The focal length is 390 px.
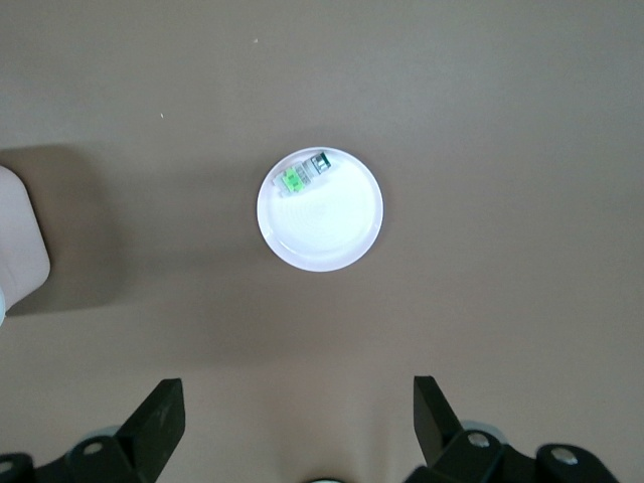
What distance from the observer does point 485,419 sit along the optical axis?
696mm

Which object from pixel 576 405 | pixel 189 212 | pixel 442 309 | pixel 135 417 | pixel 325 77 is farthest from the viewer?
pixel 576 405

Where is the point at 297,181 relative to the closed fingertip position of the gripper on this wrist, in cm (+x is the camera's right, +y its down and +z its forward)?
(-2.7, -14.6, 38.2)

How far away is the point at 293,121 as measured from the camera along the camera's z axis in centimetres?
55.2

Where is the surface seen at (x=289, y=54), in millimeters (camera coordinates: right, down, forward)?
(-47, -256, 527)

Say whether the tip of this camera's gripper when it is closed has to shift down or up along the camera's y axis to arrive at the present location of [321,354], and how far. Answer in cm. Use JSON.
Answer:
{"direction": "down", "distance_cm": 12.9}

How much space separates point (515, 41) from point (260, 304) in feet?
1.746

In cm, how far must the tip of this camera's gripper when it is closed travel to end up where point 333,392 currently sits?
55.4

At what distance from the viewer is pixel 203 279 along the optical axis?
61.9 centimetres

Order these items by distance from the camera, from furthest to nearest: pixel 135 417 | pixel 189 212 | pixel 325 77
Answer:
1. pixel 189 212
2. pixel 325 77
3. pixel 135 417

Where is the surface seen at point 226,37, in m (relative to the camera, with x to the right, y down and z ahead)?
(-0.131, -0.277, 0.521)

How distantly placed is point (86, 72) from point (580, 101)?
69.2cm

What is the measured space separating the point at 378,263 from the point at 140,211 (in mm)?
374

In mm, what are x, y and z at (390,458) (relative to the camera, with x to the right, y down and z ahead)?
(124, 401, 720)

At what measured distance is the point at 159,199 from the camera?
58.3cm

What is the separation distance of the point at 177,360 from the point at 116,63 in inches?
18.40

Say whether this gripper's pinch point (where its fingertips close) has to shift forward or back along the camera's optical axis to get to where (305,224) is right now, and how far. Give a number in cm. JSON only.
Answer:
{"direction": "forward", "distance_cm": 42.8}

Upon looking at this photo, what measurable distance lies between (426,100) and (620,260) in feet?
1.326

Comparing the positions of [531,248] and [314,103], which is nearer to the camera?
[314,103]

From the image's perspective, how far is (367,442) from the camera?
710 millimetres

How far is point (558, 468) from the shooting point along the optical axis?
9.1cm

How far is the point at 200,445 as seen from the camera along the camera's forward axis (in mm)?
711

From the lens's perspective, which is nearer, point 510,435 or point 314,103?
point 314,103

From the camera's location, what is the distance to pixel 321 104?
1.790 ft

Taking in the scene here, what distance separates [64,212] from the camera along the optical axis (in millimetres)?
588

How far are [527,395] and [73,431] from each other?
81.9 centimetres

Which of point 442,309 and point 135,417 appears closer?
point 135,417
